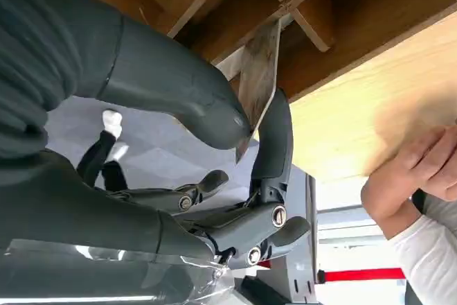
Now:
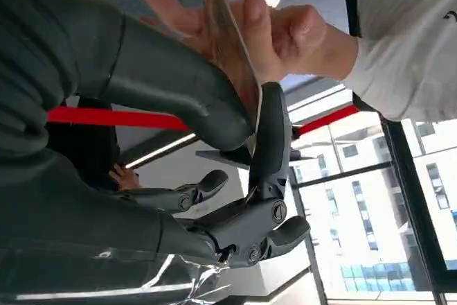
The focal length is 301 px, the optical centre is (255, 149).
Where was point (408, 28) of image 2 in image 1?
out of view
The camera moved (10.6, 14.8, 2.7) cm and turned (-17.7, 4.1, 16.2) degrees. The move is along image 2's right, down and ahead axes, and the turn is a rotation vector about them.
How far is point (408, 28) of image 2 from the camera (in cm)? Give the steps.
Same point in image 1: out of view, so can't triangulate
Depth ≈ 65.4 cm
